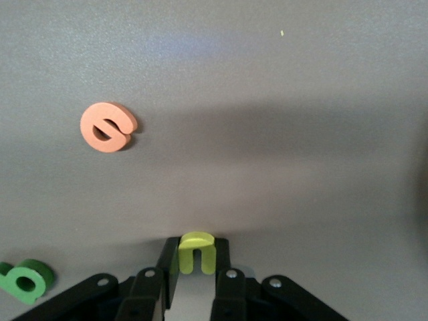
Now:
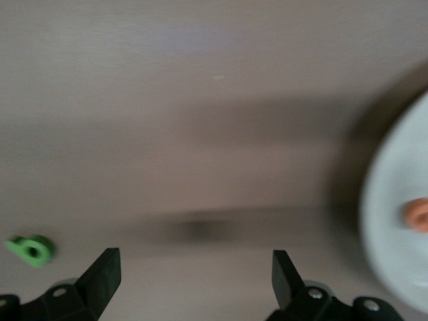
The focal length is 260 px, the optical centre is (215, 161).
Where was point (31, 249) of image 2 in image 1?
[22, 280]
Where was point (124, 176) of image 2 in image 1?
[149, 176]
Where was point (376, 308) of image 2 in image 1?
on the gripper
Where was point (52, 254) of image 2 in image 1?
[51, 284]
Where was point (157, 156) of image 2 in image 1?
[194, 146]
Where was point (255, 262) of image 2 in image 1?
[316, 280]
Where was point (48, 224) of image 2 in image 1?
[46, 244]
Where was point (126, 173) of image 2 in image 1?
[152, 171]
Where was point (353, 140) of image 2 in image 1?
out of view
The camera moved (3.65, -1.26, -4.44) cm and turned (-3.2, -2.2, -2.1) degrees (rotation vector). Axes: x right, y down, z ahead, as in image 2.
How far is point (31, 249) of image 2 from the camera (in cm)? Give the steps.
Same point in image 1: (22, 280)
Lens distortion: small
Corrected for the turn = (22, 280) rotated by (3.2, 2.2, 2.1) degrees = (37, 253)
Disparity in x = 37 - 31 = 6 px, too small to triangulate
Estimated depth: about 21.3 cm
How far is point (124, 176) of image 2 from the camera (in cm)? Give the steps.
Same point in image 1: (149, 176)
Lens distortion: small
Corrected for the turn = (149, 176) rotated by (3.2, 2.2, 2.1) degrees = (159, 159)
Disparity in x = 159 - 124 = 35 px
Pixels from centre = 159 - 215 = -56 px
Depth = (focal length * move right - pixels from centre * move ahead) / disparity = (260 * 3.65 - (-56) * (-4.44)) / 35 = (949 - 248.64) / 35 = 700.36 / 35 = 20.0 cm
